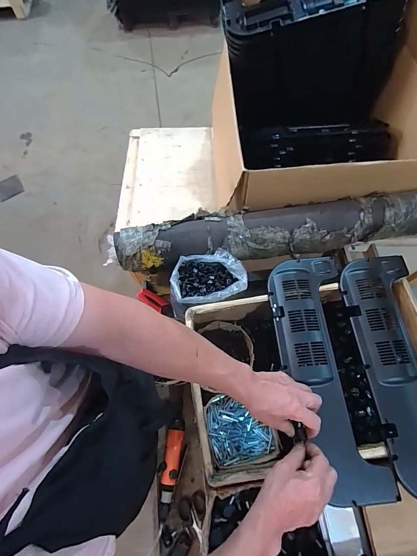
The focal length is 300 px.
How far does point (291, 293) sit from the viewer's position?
2.175 feet

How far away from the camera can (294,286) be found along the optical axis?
2.192 ft

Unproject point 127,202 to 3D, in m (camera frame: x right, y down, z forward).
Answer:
(-0.293, -0.273, 1.064)

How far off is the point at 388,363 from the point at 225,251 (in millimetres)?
426

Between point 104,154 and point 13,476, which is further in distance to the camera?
point 104,154

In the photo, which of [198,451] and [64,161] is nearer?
[198,451]

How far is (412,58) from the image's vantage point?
0.86 m

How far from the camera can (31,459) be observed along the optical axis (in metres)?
0.27

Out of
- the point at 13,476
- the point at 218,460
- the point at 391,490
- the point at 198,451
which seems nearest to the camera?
the point at 13,476

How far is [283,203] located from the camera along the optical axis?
78.6 cm

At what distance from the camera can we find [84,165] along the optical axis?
6.784 feet

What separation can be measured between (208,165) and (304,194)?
1.519ft

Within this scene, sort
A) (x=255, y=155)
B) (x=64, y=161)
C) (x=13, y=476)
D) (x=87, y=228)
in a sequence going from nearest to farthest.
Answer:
1. (x=13, y=476)
2. (x=255, y=155)
3. (x=87, y=228)
4. (x=64, y=161)

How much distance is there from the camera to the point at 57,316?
314mm

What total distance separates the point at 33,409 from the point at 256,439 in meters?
0.54

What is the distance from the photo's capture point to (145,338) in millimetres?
404

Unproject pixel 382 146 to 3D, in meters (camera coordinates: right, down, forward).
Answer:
(0.538, -0.405, 0.912)

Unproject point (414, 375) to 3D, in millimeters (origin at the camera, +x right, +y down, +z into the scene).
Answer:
(415, 197, 596)

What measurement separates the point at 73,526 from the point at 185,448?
50.8 cm

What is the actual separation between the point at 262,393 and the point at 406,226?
2.031 feet

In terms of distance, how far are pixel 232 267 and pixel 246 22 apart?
0.70 meters

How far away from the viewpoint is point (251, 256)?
0.78 meters
